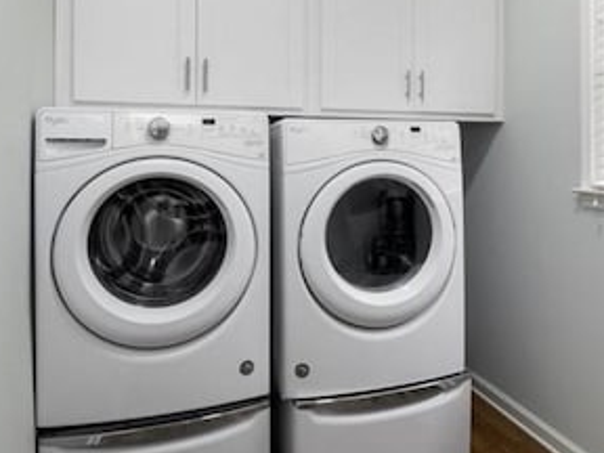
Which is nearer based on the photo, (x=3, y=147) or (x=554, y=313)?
(x=3, y=147)

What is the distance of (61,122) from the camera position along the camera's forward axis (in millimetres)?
1810

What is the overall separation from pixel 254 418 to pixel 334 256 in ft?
1.85

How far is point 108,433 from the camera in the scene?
1.91m

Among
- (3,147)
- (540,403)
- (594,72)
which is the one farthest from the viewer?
(540,403)

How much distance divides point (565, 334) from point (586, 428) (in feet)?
1.04

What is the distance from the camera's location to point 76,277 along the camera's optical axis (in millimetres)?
1835

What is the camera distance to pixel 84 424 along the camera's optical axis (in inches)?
75.0

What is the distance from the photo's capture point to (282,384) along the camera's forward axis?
2033 millimetres

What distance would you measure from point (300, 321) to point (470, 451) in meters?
0.90

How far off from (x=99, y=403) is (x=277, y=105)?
3.66 feet

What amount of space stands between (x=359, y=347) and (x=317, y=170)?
23.2 inches

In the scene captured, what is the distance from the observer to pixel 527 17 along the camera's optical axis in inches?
87.3

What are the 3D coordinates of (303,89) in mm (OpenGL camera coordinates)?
(12, 532, -2271)

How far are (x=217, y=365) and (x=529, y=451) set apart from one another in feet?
4.01

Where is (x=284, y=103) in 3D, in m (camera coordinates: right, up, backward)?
(-0.06, 0.47, -2.25)

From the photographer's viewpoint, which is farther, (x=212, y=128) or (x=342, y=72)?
(x=342, y=72)

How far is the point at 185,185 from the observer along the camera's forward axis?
1.97 m

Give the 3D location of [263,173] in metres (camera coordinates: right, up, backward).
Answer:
(-0.11, 0.18, -1.95)

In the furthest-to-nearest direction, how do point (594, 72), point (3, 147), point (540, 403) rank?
point (540, 403)
point (594, 72)
point (3, 147)

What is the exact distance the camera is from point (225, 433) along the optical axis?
77.5 inches

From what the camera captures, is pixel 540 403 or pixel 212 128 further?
pixel 540 403

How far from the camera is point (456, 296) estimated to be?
81.7 inches
